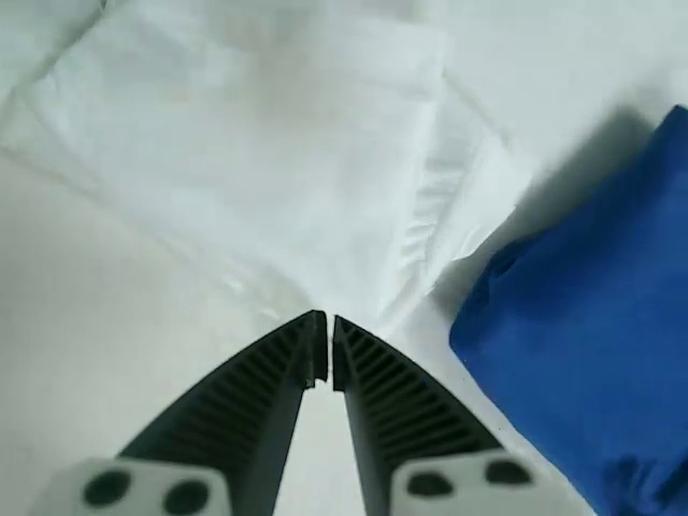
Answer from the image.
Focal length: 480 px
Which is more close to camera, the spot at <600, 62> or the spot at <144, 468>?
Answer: The spot at <144, 468>
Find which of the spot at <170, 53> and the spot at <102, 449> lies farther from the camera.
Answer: The spot at <102, 449>
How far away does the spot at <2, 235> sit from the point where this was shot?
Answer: Approximately 18.3 centimetres
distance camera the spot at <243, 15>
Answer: Approximately 17.1 centimetres
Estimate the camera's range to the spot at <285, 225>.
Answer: Approximately 19.1 centimetres
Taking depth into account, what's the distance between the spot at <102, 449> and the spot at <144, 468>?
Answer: Approximately 16.4 centimetres
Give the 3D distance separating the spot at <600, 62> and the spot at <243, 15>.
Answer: Approximately 13.4 centimetres
